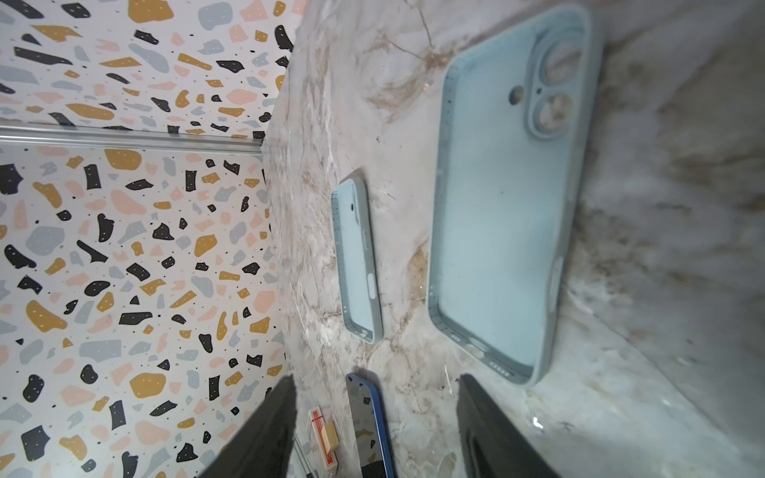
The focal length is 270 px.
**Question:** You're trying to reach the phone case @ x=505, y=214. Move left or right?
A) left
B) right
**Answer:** B)

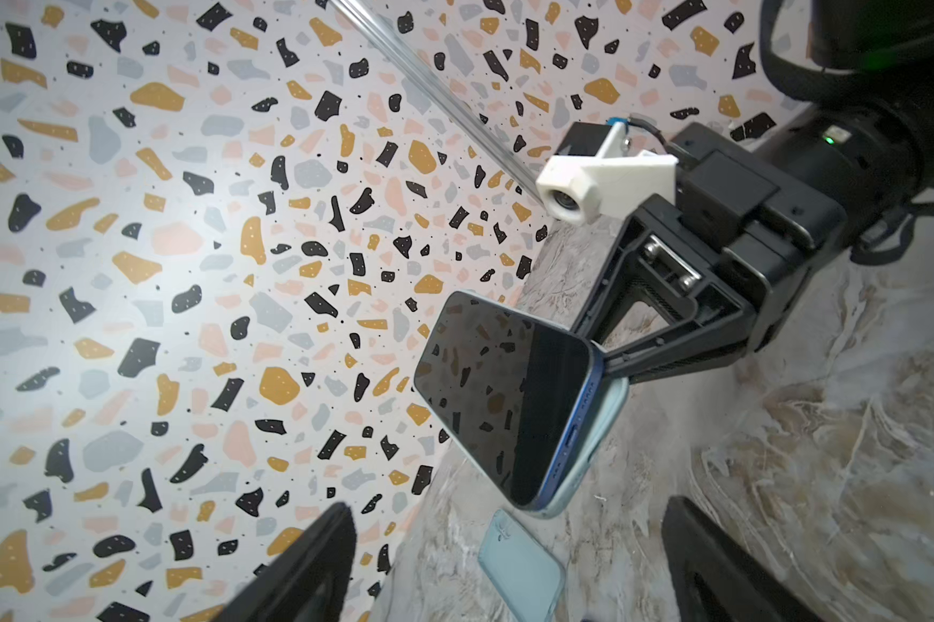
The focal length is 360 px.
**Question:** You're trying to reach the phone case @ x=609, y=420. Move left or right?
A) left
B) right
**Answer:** B)

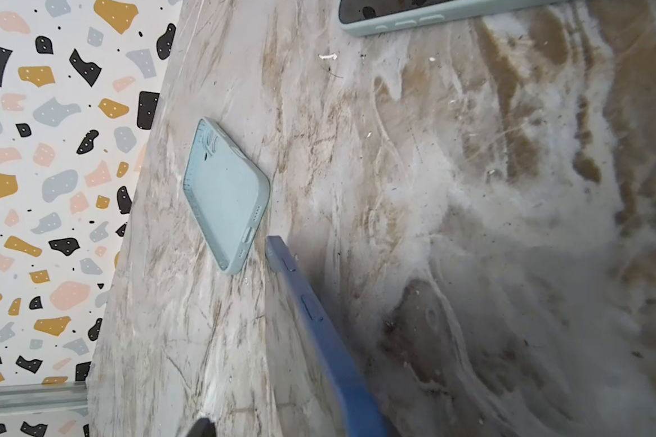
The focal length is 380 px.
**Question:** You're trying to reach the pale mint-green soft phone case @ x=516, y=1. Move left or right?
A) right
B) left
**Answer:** A)

